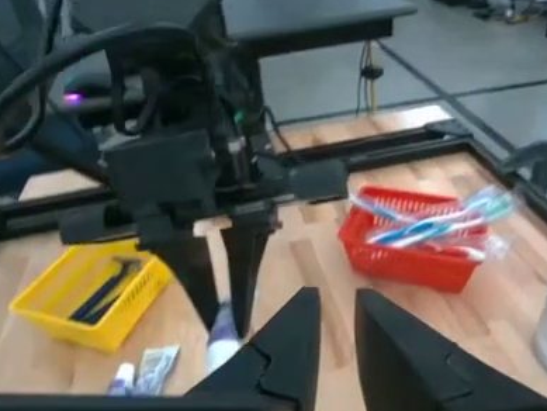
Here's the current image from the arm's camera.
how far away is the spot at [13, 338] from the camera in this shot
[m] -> 0.509 m.
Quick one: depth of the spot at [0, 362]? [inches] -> 19.0 in.
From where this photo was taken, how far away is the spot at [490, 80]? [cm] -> 314.0 cm.
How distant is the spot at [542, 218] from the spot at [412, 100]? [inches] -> 102.4 in.
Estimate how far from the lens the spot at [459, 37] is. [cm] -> 399.3 cm.
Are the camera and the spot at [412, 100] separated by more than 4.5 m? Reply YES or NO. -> NO.
